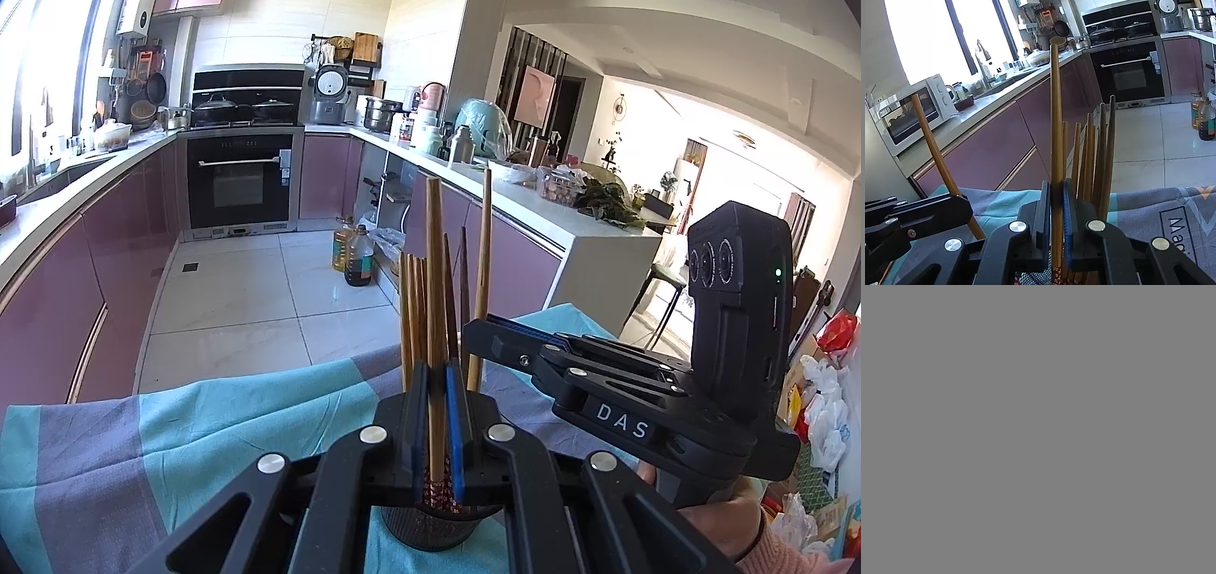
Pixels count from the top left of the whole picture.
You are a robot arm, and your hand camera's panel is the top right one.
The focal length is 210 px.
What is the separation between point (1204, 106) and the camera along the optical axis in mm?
1177

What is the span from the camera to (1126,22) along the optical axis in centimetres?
189.3

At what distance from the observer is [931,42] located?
4.275ft

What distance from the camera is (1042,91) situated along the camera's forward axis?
136.9cm

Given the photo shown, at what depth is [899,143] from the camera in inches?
28.32

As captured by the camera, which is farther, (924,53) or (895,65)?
(924,53)

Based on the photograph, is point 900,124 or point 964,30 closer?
point 900,124

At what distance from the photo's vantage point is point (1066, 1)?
217.2 cm

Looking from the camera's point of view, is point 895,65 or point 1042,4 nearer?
point 895,65

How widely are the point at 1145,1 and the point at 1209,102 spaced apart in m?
1.459

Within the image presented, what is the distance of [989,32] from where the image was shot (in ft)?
6.121

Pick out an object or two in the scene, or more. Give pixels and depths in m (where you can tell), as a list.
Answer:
- tall chopstick (1055, 122): 0.135 m
- black mesh holder (1037, 284)

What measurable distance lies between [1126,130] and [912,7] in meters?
2.135

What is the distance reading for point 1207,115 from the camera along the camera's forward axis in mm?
1165

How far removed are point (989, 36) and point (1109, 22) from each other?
4.431 feet

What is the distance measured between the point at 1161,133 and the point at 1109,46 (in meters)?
1.051

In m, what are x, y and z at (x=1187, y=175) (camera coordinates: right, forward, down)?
(0.914, 1.056, 0.218)

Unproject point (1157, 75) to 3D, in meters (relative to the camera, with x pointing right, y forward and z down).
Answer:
(1.208, 1.816, -0.696)
